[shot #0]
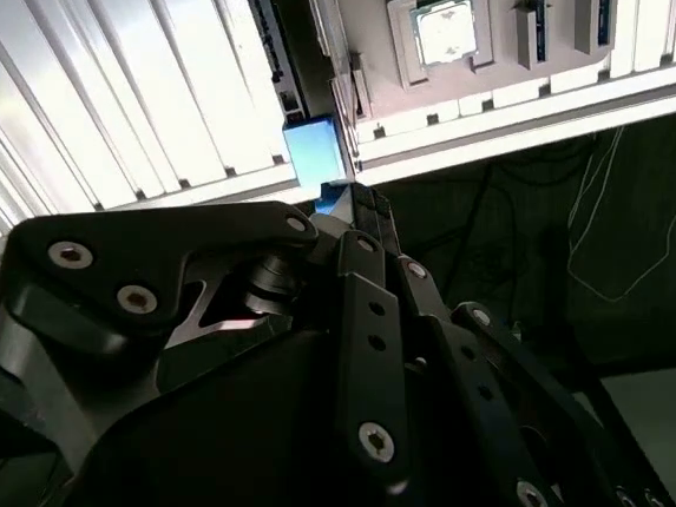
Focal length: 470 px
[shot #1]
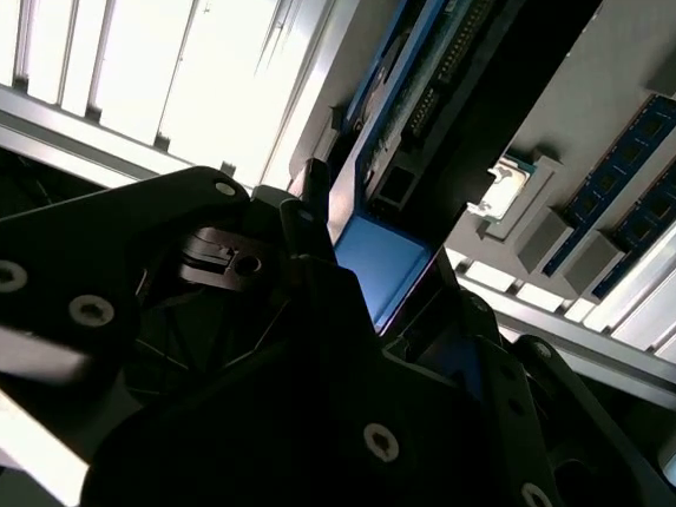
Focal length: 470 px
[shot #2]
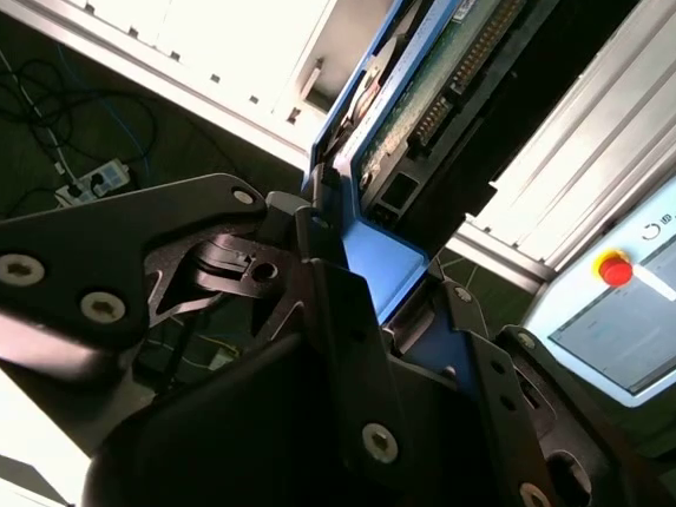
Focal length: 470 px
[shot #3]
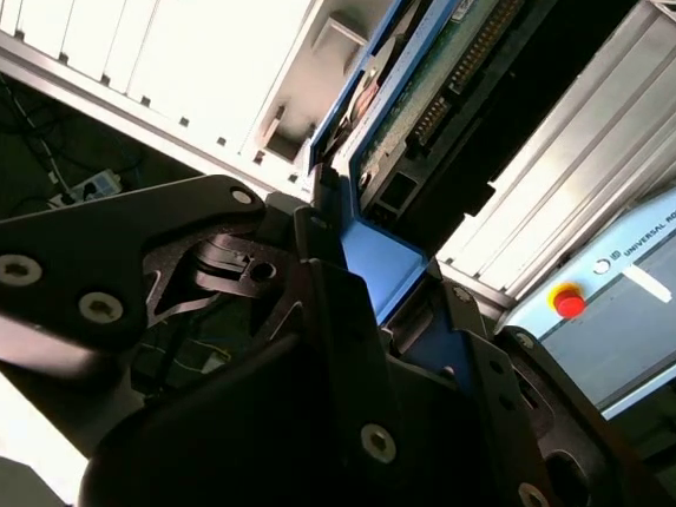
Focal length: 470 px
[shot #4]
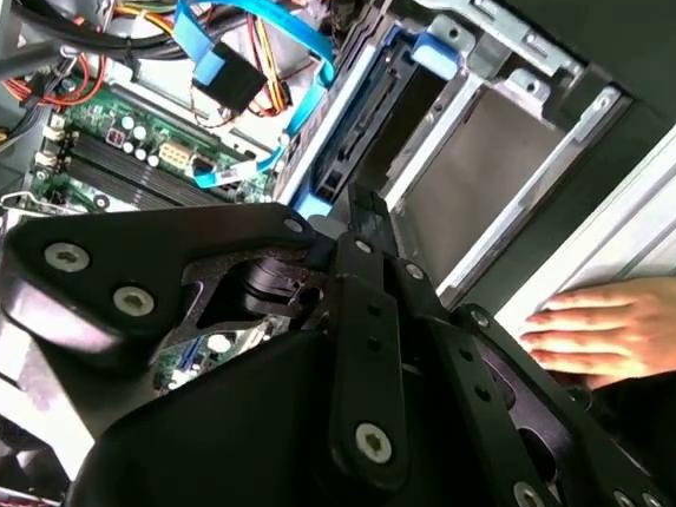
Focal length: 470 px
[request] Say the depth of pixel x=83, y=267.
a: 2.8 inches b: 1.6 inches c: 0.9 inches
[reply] a
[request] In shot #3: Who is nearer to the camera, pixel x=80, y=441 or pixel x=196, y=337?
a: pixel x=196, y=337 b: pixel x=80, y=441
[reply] b
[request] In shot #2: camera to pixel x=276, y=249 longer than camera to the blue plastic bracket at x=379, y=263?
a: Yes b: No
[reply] b
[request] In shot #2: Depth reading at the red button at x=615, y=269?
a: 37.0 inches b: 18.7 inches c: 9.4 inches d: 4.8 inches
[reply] b
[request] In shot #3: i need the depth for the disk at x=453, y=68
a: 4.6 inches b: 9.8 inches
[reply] a
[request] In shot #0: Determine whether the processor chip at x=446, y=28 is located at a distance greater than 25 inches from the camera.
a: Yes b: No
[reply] b
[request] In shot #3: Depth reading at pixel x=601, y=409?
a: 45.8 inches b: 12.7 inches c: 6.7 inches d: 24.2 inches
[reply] d
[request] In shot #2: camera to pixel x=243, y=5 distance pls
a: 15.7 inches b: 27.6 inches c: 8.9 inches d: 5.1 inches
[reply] a
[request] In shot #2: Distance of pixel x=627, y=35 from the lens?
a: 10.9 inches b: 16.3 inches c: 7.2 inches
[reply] b
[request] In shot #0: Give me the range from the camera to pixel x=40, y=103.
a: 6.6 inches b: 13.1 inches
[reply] b
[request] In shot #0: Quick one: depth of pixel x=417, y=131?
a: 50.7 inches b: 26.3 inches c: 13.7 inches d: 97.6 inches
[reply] c
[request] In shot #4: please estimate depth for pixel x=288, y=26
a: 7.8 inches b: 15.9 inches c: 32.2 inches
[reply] a
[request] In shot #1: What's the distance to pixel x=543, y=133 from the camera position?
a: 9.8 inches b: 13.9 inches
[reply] a
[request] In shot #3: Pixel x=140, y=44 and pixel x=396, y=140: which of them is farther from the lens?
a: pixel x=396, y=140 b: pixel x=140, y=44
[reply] b
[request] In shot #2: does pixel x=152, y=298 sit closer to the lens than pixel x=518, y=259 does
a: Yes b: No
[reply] a
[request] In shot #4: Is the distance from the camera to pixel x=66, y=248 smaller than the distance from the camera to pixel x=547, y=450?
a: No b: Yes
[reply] b
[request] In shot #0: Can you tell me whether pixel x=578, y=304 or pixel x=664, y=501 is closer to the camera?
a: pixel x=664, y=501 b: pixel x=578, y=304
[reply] a
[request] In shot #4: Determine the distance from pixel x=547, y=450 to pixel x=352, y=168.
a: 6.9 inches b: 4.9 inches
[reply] b
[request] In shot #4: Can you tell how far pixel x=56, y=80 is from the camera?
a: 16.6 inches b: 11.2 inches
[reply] b
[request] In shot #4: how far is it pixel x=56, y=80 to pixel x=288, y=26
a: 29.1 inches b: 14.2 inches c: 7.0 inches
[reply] c
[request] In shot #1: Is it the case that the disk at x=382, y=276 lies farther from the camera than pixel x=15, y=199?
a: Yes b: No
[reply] b
